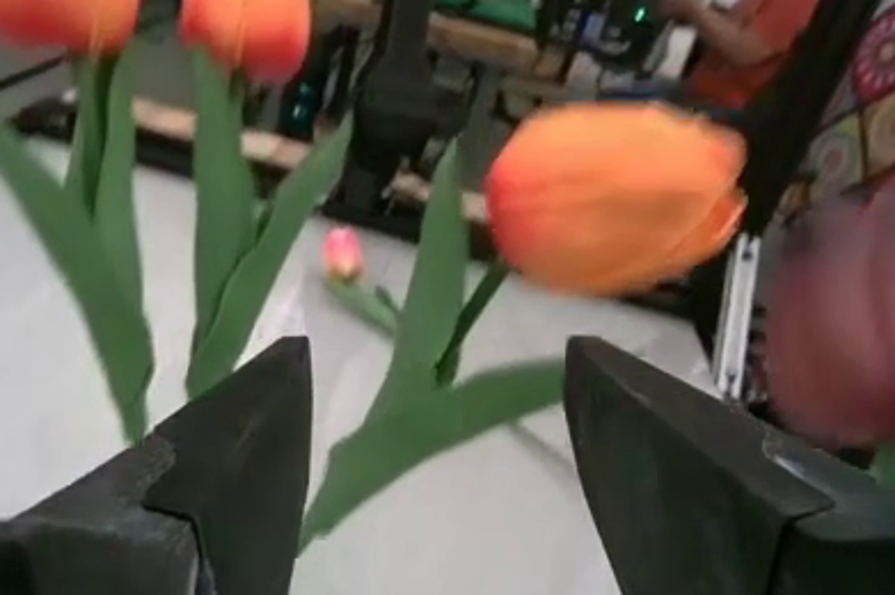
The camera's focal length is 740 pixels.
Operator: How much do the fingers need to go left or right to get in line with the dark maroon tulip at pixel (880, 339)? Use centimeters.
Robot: Approximately 7.4cm right.
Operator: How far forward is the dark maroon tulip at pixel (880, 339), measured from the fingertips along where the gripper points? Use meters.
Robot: 0.013m ahead.
